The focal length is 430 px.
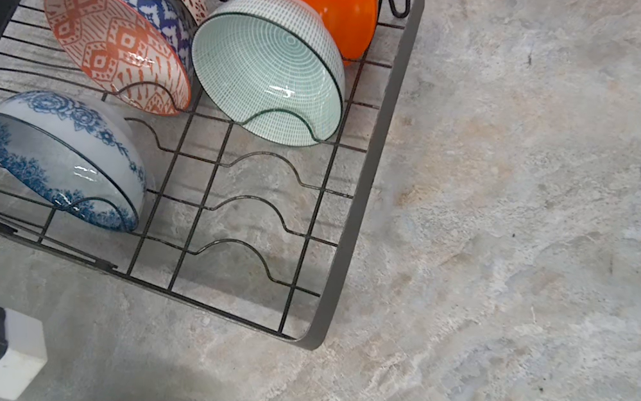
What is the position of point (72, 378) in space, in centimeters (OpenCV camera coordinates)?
(-19.7, 13.3, 32.4)

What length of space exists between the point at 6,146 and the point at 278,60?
0.209 meters

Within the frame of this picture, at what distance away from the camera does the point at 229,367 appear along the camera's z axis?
308mm

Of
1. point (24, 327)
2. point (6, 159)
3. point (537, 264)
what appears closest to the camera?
point (24, 327)

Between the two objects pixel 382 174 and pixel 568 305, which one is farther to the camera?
pixel 382 174

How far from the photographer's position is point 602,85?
0.342m

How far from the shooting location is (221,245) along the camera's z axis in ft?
1.132

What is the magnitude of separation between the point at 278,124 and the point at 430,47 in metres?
0.143

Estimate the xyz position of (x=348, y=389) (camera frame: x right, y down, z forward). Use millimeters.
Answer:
(19, 125, 289)

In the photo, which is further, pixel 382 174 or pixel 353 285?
pixel 382 174

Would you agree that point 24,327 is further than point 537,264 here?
No

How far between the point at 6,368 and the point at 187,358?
0.460 ft

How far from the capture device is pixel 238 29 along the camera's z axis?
0.308 metres

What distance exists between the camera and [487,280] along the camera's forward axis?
30.2cm

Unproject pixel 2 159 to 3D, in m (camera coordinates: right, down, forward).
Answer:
(-0.239, -0.028, 0.322)

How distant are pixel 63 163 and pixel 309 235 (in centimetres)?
20.9

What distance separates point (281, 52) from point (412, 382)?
23.7cm

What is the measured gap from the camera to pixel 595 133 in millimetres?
329

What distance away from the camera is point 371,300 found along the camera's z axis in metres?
0.310

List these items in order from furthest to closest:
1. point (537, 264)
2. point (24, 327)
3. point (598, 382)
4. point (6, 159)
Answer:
point (6, 159) → point (537, 264) → point (598, 382) → point (24, 327)

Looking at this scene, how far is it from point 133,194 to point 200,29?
112 mm

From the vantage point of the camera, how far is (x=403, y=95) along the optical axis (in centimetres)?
36.7

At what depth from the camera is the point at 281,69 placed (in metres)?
0.333
